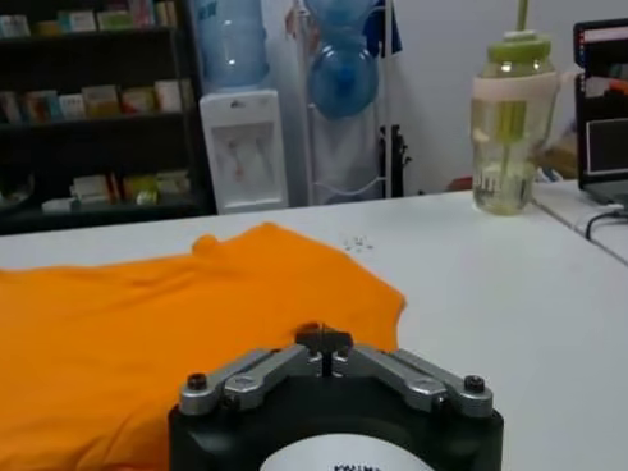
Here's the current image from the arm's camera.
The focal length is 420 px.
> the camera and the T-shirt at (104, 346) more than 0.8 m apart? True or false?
False.
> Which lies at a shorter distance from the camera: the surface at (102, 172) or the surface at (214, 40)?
The surface at (214, 40).
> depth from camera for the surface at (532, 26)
Roughly 1.89 m.
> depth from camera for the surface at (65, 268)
Roughly 0.55 m.
